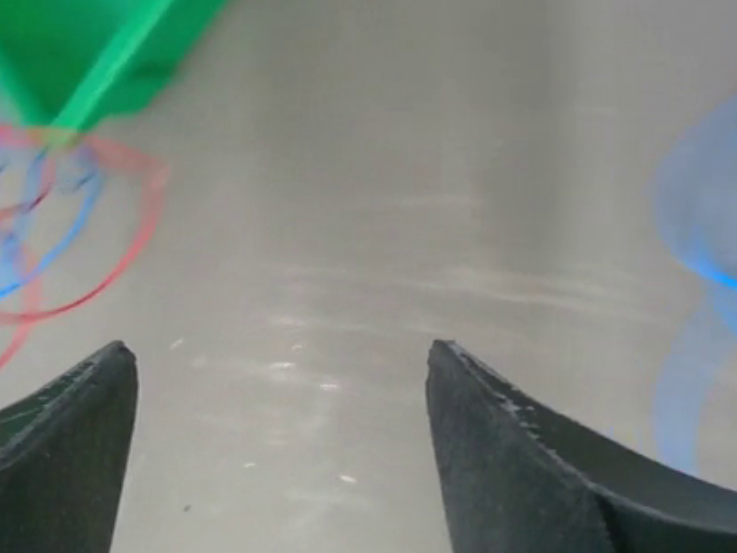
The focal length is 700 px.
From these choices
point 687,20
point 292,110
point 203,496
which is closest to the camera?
point 687,20

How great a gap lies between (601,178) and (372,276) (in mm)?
102

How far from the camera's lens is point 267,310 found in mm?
337

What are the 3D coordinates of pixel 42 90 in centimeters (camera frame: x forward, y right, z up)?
(30.2, -14.8, 8.5)

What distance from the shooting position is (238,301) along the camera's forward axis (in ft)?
1.12

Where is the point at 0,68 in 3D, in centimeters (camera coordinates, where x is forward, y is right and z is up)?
(29.2, -16.2, 9.2)

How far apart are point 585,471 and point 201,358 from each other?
29.5cm

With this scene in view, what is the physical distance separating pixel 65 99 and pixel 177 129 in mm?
54

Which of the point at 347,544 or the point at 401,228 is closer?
the point at 401,228

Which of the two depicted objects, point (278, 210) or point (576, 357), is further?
point (278, 210)

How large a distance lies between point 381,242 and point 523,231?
60mm

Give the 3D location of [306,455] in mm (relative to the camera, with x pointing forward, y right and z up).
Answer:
(346, -31, -88)

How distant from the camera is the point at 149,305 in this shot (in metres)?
0.36

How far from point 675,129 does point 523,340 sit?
0.10 m

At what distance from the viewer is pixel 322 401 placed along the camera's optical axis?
1.103ft

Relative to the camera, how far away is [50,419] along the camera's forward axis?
95 millimetres

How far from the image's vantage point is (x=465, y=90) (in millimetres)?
283

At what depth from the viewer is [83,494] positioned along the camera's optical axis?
10.5 cm

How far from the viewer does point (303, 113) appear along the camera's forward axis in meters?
0.31

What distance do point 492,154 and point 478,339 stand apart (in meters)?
0.08

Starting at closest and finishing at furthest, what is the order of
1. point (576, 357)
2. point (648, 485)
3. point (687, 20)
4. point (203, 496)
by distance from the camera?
point (648, 485) < point (687, 20) < point (576, 357) < point (203, 496)

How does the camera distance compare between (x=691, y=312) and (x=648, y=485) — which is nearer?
(x=648, y=485)

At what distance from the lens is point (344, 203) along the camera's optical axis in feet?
1.02
